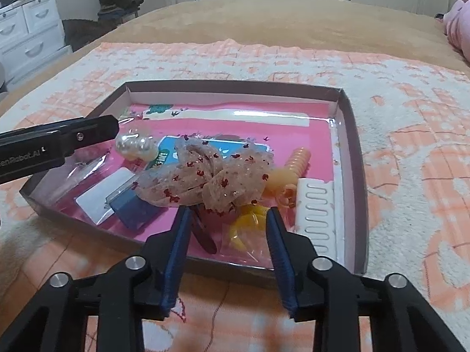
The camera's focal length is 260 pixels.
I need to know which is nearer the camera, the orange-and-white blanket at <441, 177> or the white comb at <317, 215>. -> white comb
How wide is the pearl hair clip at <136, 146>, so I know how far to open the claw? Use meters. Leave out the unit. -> 0.037
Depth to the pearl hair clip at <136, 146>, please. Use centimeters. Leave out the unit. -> 24.7
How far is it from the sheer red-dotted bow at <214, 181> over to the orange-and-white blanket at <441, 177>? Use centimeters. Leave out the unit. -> 23.8
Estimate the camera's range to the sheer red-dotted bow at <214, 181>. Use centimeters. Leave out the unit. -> 15.0
